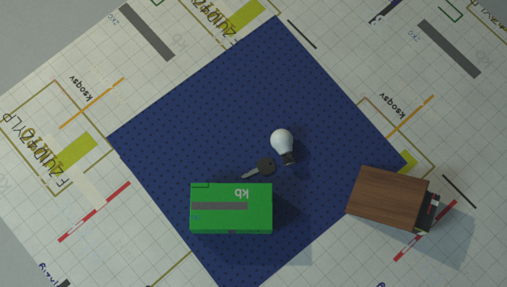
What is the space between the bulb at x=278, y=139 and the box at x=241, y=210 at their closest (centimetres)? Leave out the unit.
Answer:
3.4
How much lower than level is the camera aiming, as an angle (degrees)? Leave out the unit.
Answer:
75
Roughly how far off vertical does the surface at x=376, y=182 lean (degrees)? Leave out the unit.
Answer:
60
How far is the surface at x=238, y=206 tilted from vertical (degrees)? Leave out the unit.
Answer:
90
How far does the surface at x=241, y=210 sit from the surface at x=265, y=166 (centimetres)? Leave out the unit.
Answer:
8.5
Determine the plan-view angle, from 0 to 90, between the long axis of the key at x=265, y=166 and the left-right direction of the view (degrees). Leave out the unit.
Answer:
25
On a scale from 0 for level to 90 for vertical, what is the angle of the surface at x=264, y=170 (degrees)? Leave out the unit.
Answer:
0
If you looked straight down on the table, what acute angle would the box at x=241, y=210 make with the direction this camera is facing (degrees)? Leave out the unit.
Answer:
88
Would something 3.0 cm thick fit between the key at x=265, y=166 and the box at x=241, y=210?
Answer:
no
